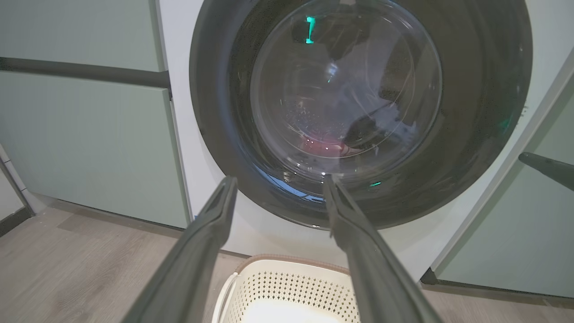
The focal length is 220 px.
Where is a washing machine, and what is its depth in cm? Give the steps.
Pixel: (365, 91)
Edge pixels: (178, 139), (508, 139)
Size in the image = 508 - 178 = 330 px
Actual size ≈ 55.9 cm
Depth = focal length * actual size / size in the image = 220 * 55.9 / 330 = 37.3 cm
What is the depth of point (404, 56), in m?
0.32
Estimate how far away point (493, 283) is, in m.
0.52
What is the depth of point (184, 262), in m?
0.06
